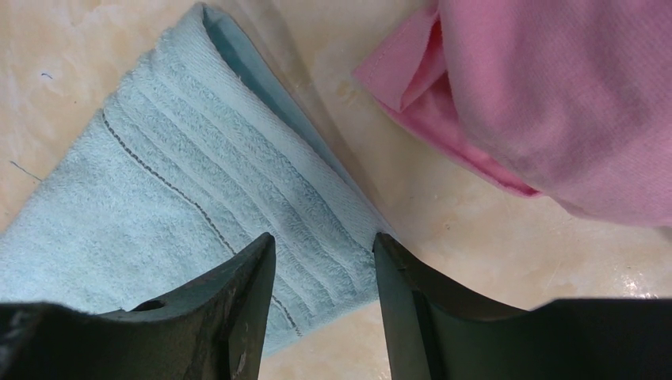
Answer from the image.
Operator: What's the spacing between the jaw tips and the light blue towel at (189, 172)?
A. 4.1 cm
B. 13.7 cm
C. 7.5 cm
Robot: C.
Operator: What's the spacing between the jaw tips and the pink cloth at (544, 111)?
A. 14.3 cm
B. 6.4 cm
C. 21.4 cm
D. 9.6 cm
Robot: D.
